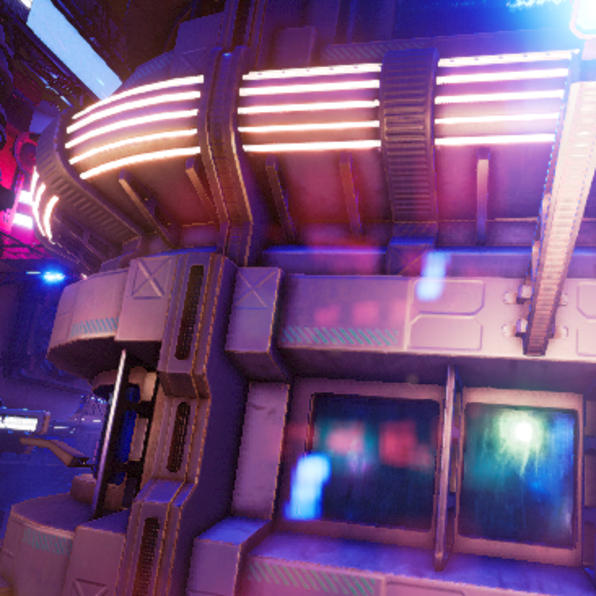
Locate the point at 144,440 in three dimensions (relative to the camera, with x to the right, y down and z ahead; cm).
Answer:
(-140, 135, 499)

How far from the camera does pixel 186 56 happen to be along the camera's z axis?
18.0ft

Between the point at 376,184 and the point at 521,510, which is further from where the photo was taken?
the point at 376,184

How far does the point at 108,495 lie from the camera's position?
5150mm

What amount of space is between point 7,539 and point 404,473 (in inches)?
154

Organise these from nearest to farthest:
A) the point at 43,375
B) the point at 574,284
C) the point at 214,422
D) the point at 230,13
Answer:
the point at 574,284, the point at 214,422, the point at 230,13, the point at 43,375

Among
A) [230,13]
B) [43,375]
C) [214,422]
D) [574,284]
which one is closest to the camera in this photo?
[574,284]

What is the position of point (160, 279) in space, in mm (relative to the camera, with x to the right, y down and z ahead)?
(-1115, -123, 4669)

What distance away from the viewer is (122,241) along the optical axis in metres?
6.50

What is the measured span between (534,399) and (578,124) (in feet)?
8.84

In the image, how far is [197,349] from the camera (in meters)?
4.27

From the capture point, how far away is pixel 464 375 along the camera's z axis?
417 centimetres

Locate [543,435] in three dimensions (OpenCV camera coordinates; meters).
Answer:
(2.12, 1.19, 4.13)

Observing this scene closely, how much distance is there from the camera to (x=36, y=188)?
21.9ft

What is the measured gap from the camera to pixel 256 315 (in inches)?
177

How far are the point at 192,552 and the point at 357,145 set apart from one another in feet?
11.5

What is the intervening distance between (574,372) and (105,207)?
492cm

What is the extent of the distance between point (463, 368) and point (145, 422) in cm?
299

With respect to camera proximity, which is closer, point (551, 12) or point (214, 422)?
point (214, 422)

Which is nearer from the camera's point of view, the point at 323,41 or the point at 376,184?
the point at 376,184

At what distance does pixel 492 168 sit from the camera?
430 cm

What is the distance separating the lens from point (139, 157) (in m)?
5.30

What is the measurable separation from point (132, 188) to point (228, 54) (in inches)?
60.9
